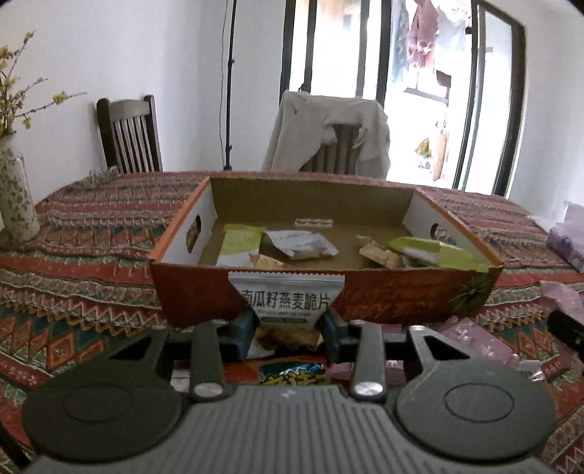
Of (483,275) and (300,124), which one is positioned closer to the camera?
(483,275)

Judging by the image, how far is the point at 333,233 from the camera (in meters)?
0.405

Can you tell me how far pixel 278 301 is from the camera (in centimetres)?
12.1

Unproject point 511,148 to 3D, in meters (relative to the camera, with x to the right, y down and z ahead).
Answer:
(2.218, -0.906, 1.998)

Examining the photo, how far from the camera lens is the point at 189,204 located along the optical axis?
292mm

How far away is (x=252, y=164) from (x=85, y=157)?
136.6cm

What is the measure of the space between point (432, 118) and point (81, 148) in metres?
4.044

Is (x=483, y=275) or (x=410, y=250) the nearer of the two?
(x=483, y=275)

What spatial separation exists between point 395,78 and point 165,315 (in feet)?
8.881

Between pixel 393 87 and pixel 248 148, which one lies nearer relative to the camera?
pixel 248 148

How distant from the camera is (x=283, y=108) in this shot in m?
1.123

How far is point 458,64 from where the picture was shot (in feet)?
7.348

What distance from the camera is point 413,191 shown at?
1.356ft

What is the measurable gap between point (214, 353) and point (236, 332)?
2.7 cm

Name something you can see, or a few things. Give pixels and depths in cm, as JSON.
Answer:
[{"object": "patterned tablecloth", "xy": [82, 234], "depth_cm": 34.7}, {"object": "cardboard box", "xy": [197, 291], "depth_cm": 19.9}, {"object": "white oat-crisp packet", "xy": [286, 296], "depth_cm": 12.0}]

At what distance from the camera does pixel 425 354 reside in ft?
0.233

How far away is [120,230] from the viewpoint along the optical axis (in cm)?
36.7

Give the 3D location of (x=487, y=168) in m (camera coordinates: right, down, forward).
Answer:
(2.024, -0.722, 2.255)
